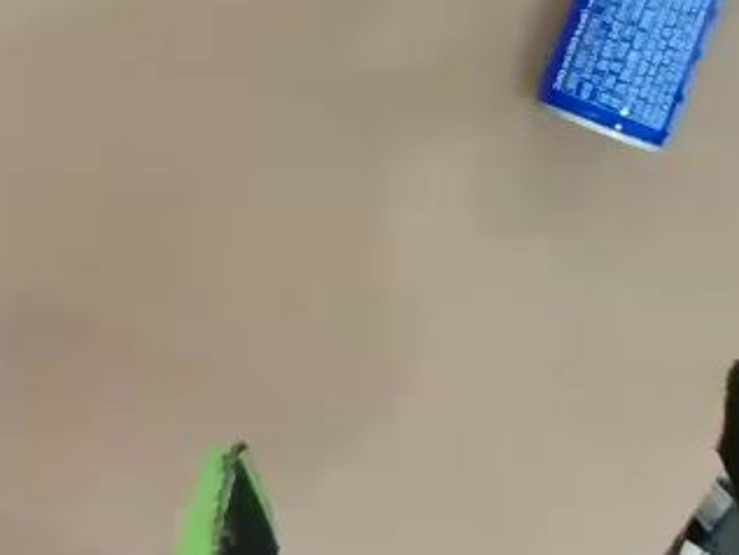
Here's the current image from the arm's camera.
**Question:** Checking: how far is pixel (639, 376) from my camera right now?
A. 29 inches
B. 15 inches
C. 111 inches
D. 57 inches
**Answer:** B

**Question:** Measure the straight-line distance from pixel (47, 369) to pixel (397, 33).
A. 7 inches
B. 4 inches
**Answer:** A

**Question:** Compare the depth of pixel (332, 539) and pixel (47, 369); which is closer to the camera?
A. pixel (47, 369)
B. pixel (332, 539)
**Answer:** A

